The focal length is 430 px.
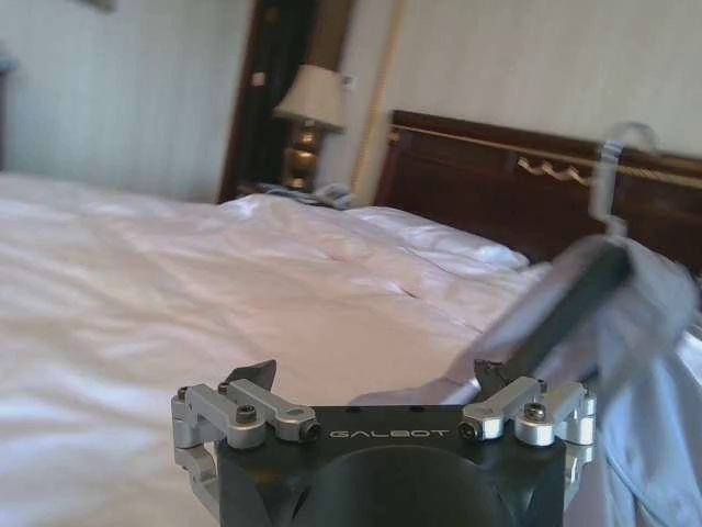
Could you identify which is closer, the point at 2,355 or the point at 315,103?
the point at 2,355

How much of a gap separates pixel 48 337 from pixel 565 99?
6.712 ft

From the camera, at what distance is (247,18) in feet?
11.296

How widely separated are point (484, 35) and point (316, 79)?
0.943 metres

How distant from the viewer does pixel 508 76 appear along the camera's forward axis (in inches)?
80.33

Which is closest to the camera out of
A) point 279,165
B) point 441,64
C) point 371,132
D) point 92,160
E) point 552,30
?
point 552,30

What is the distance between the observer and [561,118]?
6.192ft

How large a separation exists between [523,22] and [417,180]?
2.861 ft

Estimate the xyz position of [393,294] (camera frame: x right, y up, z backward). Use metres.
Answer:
(0.095, -0.061, -1.029)

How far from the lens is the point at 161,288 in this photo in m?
0.733

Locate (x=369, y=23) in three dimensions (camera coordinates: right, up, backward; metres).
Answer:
(0.095, 1.489, -2.606)

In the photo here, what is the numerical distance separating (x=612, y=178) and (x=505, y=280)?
0.915 meters

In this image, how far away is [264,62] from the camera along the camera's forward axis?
3.484 m

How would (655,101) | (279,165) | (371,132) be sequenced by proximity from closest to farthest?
(655,101) < (371,132) < (279,165)

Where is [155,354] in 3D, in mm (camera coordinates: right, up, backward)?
(-246, -105, -534)

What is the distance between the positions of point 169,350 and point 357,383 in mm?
260

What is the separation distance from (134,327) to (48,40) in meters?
3.006

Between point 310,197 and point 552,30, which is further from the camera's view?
point 310,197

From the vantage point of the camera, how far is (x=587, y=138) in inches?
71.55

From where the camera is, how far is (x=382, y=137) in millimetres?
2559

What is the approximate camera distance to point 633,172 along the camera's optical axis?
1.660 metres

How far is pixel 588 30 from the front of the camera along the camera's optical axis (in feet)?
5.926

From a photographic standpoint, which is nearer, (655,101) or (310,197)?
(655,101)
